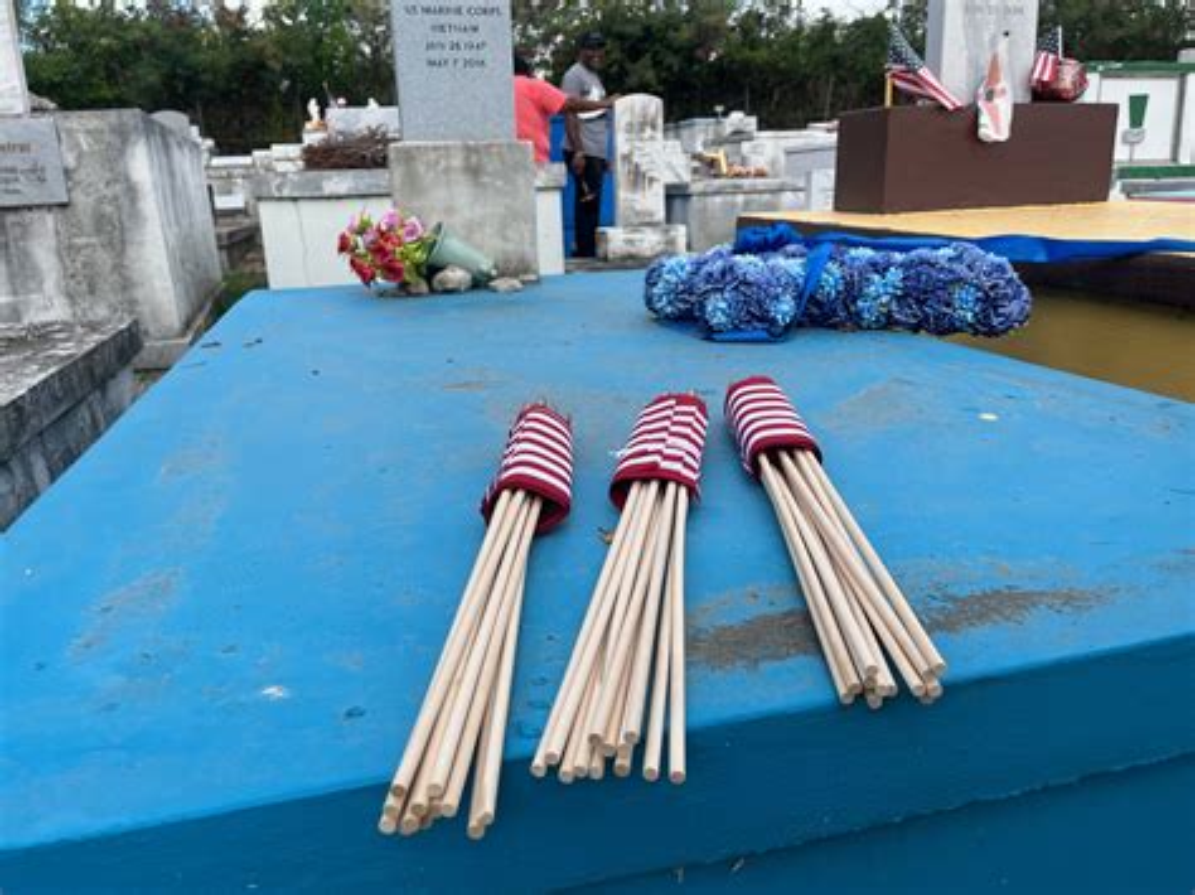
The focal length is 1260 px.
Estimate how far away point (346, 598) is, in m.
1.11
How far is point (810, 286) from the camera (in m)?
1.82
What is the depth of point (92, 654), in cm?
106.5
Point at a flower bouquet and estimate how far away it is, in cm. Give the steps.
Location: (386, 250)
Edge pixels: (341, 233), (427, 263)
Apparent span = sqrt((427 - 341)^2 + (263 - 233)^2) = 91 px
Physical span ≈ 16.9 cm
Depth = focal length * physical span / apparent span = 1260 * 16.9 / 91 = 234.0 cm
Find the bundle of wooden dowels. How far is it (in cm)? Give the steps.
Location: (485, 641)
Edge pixels: (424, 828), (550, 409)
Apparent span = sqrt((550 - 424)^2 + (828 - 409)^2) = 438 px
Physical span ≈ 35.4 cm
Depth = focal length * physical span / apparent span = 1260 * 35.4 / 438 = 101.8 cm
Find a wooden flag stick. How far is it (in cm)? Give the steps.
Location: (505, 684)
Edge pixels: (482, 823), (535, 497)
Apparent span = sqrt((535 - 482)^2 + (823 - 497)^2) = 330 px
Physical span ≈ 25.3 cm
Depth = focal length * physical span / apparent span = 1260 * 25.3 / 330 = 96.6 cm
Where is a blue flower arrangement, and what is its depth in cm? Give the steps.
Location: (838, 291)
Edge pixels: (646, 286), (1029, 296)
Apparent span = sqrt((1029 - 646)^2 + (296 - 286)^2) = 383 px
Physical span ≈ 55.6 cm
Depth = focal length * physical span / apparent span = 1260 * 55.6 / 383 = 182.9 cm
